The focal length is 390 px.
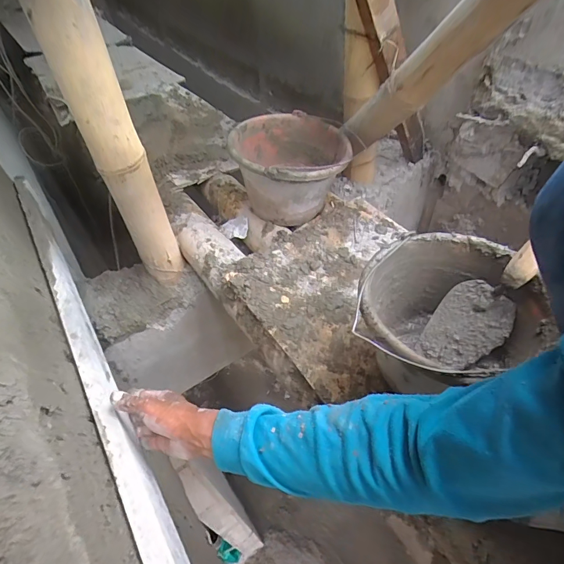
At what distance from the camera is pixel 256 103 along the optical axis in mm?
1625

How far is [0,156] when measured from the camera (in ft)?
5.706

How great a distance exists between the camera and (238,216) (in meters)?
0.854

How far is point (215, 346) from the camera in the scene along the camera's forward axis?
1.058 m

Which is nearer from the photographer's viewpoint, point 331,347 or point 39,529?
point 39,529

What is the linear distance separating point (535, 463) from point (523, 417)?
0.026m

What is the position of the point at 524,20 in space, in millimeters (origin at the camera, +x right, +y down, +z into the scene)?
(457, -492, 727)

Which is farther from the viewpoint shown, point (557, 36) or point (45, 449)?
point (557, 36)

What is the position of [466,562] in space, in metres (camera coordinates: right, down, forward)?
(0.207, 0.315, 0.434)

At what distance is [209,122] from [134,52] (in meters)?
0.753

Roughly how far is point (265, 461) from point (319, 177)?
19.79 inches

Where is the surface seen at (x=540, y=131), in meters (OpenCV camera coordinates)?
(0.547, -0.318, 0.818)

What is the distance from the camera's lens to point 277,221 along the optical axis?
32.21 inches

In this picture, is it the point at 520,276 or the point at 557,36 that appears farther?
the point at 557,36

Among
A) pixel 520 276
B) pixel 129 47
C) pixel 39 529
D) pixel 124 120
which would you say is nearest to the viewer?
pixel 39 529

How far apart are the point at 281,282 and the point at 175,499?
1.472 feet

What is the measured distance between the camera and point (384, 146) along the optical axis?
1136mm

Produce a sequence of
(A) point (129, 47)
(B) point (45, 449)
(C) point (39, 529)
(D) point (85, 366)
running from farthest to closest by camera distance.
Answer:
1. (A) point (129, 47)
2. (D) point (85, 366)
3. (B) point (45, 449)
4. (C) point (39, 529)

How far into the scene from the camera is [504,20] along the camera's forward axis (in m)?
0.572

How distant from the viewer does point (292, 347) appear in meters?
0.626

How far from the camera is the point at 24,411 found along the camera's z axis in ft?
1.111

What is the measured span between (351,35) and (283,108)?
90.3 centimetres

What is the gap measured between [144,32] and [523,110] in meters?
2.180
